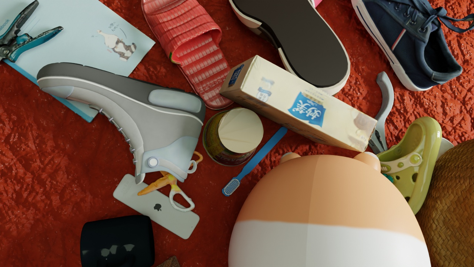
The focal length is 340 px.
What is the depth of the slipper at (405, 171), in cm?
58.1
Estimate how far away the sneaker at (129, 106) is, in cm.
53.0
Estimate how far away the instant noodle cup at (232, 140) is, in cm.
55.1
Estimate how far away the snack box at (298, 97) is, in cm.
53.4
